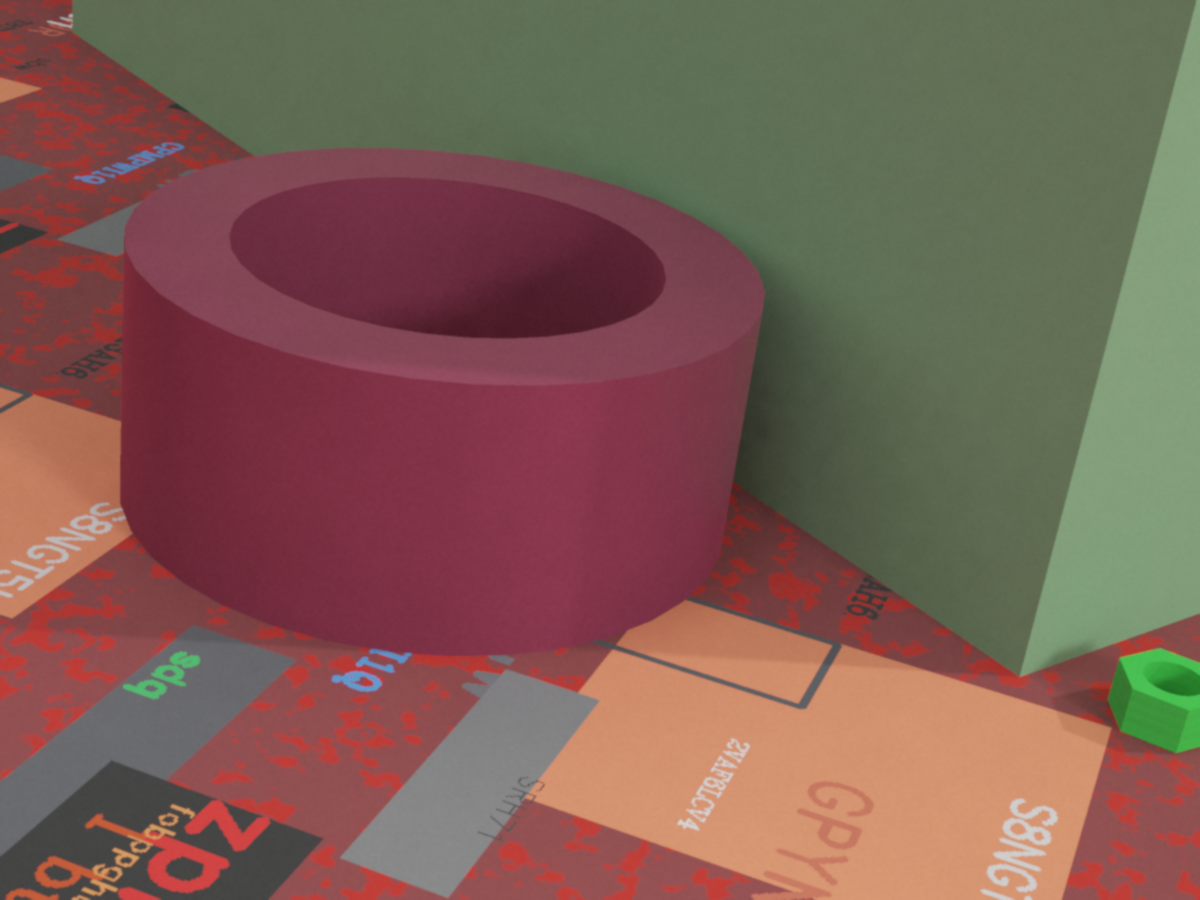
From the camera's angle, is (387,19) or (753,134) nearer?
(753,134)

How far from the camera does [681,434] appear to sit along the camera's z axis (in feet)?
1.023

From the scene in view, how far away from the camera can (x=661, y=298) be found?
0.329 metres

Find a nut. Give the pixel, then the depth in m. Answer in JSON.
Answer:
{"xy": [1158, 699], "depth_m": 0.309}

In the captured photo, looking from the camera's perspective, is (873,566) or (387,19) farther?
(387,19)

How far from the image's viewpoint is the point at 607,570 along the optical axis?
0.314 m

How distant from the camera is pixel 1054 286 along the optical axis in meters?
0.305

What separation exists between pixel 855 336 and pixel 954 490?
0.034 m

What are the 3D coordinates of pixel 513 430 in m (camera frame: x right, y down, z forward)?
(-0.013, -0.003, 0.293)

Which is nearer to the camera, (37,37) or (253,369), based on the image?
(253,369)

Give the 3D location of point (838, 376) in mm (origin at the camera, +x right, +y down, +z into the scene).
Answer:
(43, -13, 349)

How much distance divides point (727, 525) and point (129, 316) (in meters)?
0.116

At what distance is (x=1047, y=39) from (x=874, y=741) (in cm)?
11.2

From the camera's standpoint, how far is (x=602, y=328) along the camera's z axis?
1.031 ft

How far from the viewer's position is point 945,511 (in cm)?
33.3

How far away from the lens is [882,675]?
1.053ft

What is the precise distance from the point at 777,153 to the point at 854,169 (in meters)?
0.020

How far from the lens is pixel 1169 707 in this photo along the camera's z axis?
1.011 ft
